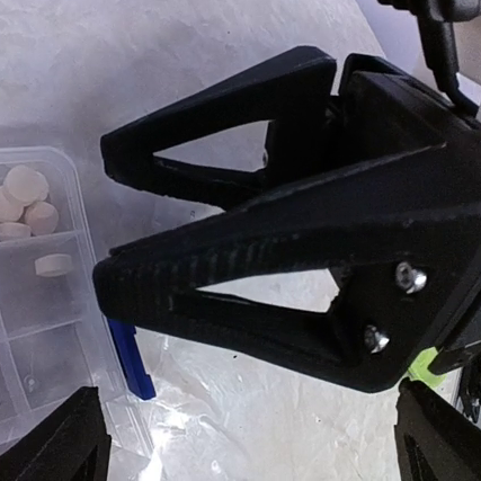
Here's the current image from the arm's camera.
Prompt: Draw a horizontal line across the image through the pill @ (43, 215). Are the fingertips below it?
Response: Yes.

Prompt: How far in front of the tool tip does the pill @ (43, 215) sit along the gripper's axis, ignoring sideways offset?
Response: I'd say 4.8cm.

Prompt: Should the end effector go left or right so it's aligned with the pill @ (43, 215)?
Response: It's left for the pill @ (43, 215).

